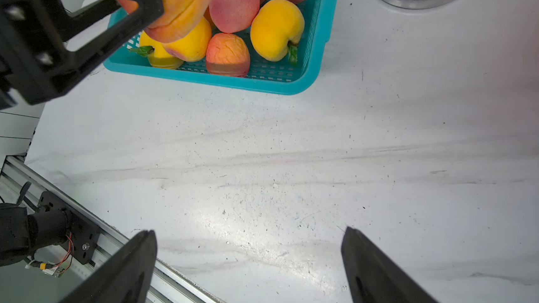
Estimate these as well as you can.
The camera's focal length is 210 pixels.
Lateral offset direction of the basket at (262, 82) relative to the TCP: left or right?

Right

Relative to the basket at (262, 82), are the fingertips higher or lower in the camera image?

Lower

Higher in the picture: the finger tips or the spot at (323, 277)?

The finger tips

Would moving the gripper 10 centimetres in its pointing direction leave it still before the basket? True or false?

True

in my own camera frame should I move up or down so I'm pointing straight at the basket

Up

